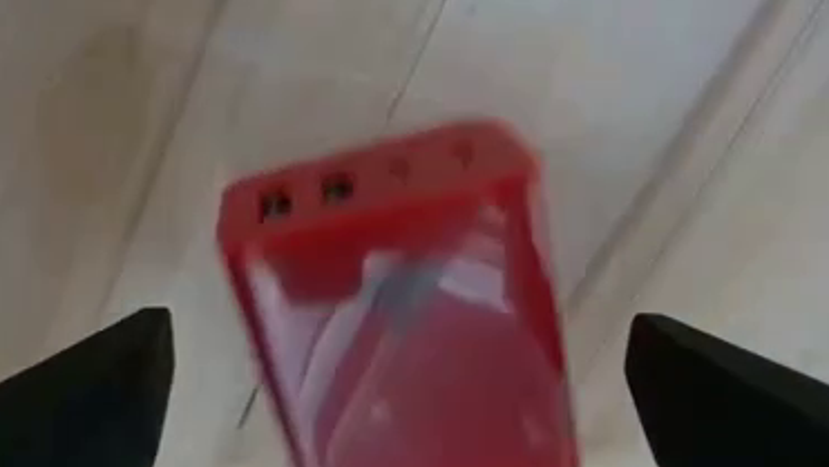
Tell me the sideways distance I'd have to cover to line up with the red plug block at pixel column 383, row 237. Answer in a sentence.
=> The sideways correction needed to align the end effector with the red plug block at pixel column 383, row 237 is 0.004 m to the left.
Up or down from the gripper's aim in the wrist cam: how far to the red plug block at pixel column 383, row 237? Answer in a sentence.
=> Aligning the fingers with the red plug block at pixel column 383, row 237, as seen in the wrist camera, takes a vertical move of 0.018 m up.
